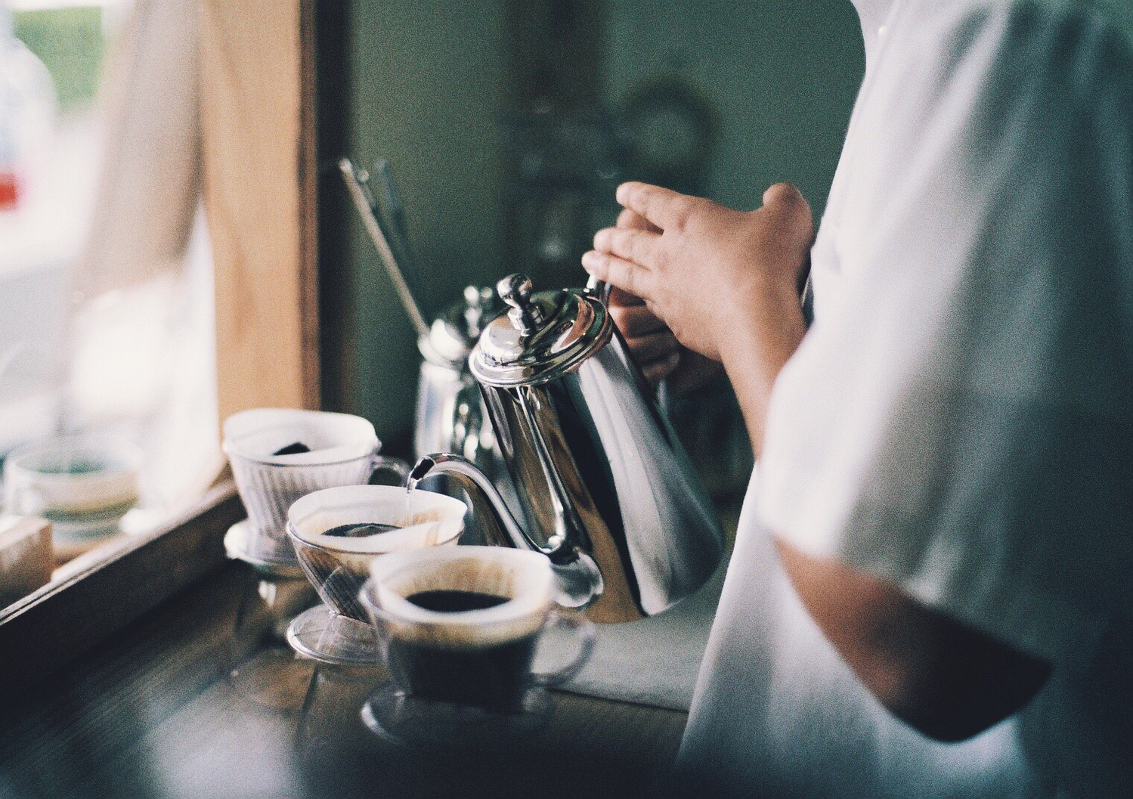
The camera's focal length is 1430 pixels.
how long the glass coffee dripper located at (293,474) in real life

11.0 centimetres

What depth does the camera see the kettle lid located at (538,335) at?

78.3 centimetres

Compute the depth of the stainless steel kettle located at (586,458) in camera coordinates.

79.4 centimetres

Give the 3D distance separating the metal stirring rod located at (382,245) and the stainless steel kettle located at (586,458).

34.4 centimetres

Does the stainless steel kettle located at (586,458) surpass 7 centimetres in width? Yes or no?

Yes

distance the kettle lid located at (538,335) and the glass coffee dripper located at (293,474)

17.8 centimetres

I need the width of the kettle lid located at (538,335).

8.1 centimetres

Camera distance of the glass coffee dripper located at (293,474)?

84.7 centimetres

